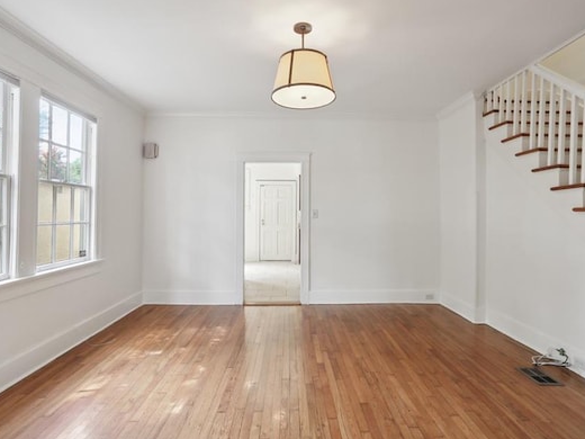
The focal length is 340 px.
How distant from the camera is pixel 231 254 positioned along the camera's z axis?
4.61m

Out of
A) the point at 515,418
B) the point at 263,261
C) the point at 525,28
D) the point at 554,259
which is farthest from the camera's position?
the point at 263,261

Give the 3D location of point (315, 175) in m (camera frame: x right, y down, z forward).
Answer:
(0.32, -0.62, 4.65)

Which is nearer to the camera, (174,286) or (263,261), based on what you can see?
(174,286)

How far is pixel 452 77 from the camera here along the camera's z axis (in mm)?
3308

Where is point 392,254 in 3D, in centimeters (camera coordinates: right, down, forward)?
(139, 49, 465)

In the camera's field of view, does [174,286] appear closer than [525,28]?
No

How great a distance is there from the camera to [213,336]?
135 inches

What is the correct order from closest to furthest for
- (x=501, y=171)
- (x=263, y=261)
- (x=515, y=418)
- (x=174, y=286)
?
(x=515, y=418) → (x=501, y=171) → (x=174, y=286) → (x=263, y=261)

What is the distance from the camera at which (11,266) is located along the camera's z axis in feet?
8.22

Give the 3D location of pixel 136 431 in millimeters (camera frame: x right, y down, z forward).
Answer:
(-873, 1190, 1927)

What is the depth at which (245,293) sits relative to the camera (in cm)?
531

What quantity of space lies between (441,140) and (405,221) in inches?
48.2

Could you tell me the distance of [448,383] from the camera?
8.00ft

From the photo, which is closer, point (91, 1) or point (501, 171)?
point (91, 1)

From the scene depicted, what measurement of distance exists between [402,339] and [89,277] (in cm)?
317

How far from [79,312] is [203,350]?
4.13 feet

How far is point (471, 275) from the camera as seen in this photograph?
3837 mm

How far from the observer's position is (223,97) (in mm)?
3925

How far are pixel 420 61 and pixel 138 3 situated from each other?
2.27m

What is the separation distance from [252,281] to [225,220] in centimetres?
196

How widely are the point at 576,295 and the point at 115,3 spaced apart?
397 centimetres

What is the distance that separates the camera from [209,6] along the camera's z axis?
218 cm
